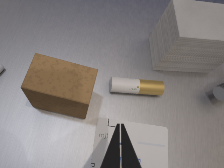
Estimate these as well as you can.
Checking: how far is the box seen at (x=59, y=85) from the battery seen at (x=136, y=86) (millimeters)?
97
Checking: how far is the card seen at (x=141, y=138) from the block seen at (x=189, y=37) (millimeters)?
122
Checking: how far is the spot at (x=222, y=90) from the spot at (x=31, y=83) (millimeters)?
213
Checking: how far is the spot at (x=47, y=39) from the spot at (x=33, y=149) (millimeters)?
135
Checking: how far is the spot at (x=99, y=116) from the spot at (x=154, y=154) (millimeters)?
76
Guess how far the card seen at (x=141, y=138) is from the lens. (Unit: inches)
9
